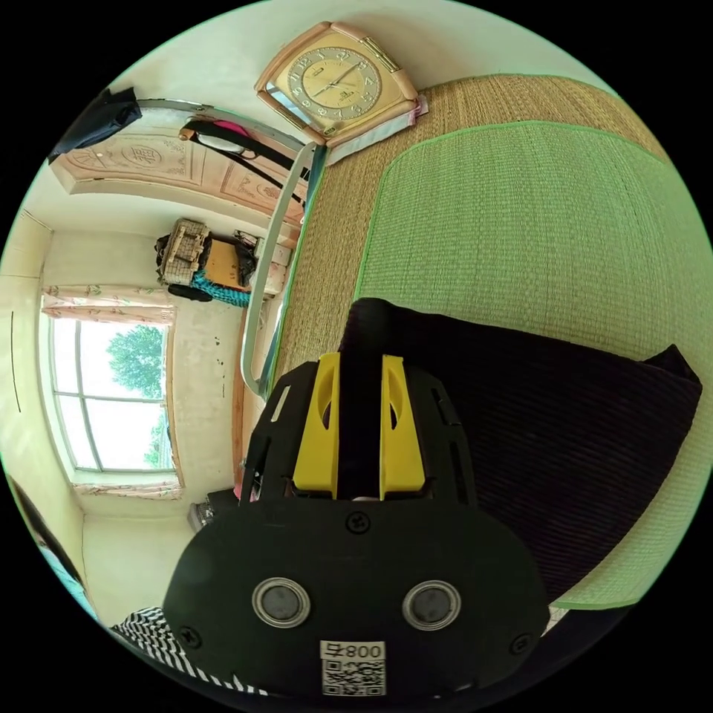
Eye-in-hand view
Q: Quick sanity check: point (x=216, y=377) more than 540 cm out from the camera?
A: No
Q: Could you check if point (x=191, y=239) is closer to the camera than 200 cm?
A: Yes
Q: For this image, determine the depth of point (x=211, y=224). Reply in plain English.
A: Close to 122 cm.
